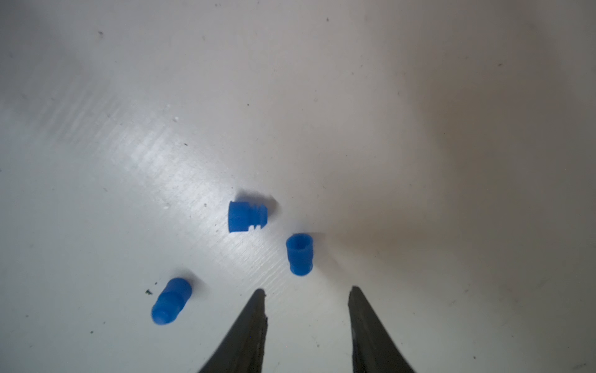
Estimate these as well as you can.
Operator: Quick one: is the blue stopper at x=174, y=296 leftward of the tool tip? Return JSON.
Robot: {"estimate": true}
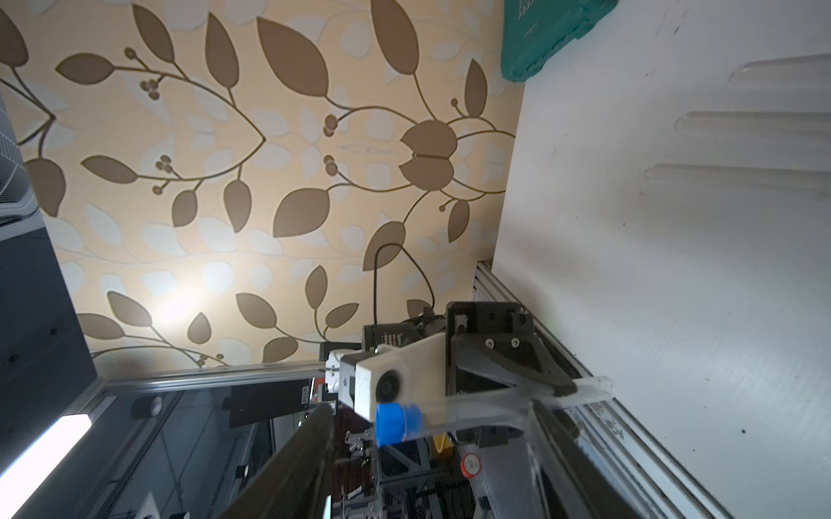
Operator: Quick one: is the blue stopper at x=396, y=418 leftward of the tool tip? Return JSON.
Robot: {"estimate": true}
